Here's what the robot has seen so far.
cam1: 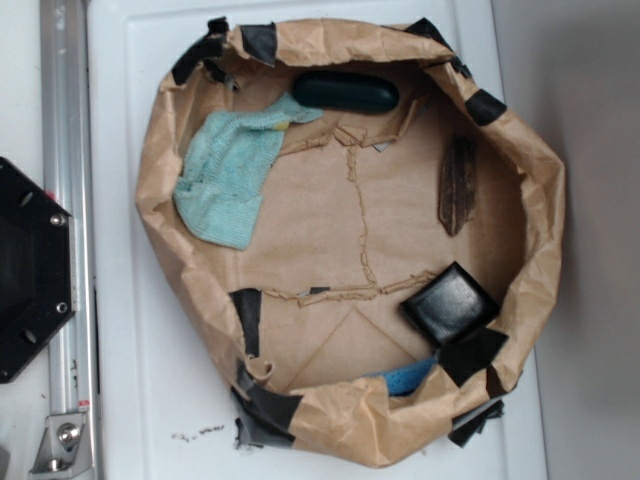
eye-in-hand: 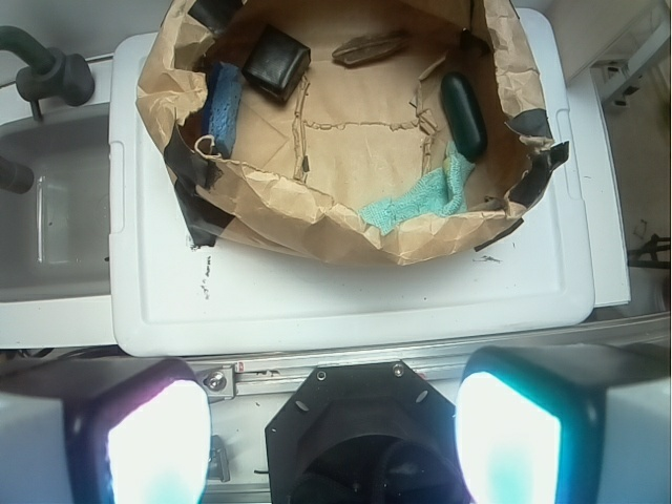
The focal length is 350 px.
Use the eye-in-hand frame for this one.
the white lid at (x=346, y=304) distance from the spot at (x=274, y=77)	19.6 centimetres.
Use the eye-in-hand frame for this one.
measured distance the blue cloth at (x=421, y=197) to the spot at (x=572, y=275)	15.0 centimetres.
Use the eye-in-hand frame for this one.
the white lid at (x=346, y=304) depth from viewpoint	29.0 centimetres.
